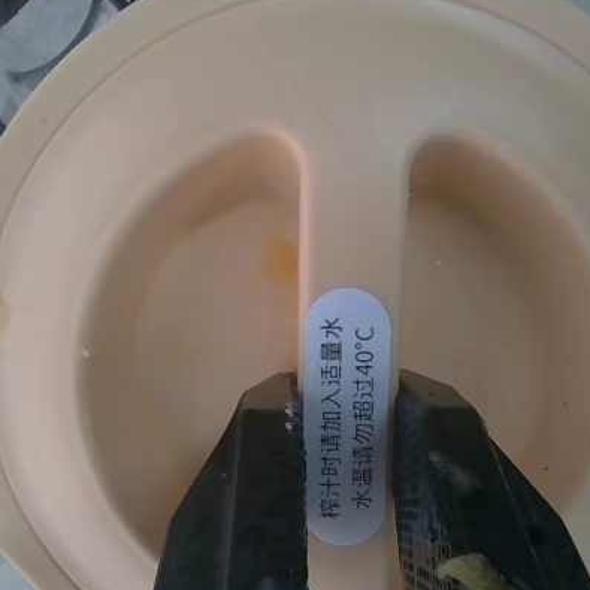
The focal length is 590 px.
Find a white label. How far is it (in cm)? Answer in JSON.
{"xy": [345, 417], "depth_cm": 9.0}
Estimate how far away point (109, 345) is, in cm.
10.2
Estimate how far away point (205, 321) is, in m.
0.111
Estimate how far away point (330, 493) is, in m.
0.092
